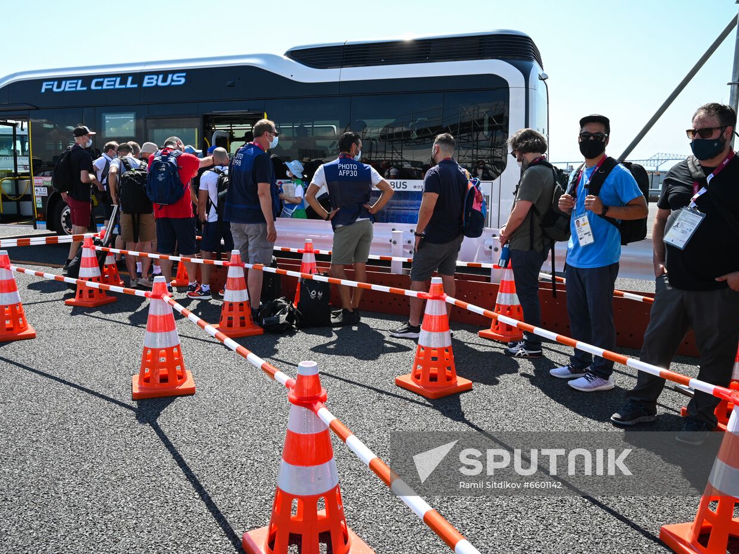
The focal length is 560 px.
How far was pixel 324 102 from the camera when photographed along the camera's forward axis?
9.92 metres

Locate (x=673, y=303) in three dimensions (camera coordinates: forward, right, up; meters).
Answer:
(3.61, 1.94, -0.17)

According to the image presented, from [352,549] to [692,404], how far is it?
8.01ft

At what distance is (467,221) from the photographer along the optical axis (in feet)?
18.9

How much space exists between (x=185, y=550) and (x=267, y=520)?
0.40 meters

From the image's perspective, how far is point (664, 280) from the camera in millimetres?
3724

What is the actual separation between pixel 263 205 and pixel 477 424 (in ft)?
11.3

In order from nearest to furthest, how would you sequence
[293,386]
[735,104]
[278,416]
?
1. [293,386]
2. [278,416]
3. [735,104]

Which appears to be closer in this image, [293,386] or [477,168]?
[293,386]

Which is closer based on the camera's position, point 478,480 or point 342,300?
point 478,480

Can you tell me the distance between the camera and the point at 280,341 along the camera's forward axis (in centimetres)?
593

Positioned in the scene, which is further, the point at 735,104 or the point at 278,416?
the point at 735,104

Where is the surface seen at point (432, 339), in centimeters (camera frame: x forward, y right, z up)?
(443, 49, -49)

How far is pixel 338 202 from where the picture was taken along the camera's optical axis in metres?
6.45

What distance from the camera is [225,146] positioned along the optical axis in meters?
10.7

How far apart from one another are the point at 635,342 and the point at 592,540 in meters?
3.65

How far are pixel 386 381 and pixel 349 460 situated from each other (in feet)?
4.75

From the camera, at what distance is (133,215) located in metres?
8.15

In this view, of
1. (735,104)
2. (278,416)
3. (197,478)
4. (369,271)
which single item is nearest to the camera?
(197,478)

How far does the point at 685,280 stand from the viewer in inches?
138

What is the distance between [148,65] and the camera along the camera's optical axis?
36.4 feet

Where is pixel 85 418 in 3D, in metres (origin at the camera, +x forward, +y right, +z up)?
(3.86, -1.97, -0.98)

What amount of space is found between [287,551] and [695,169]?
3.22 metres
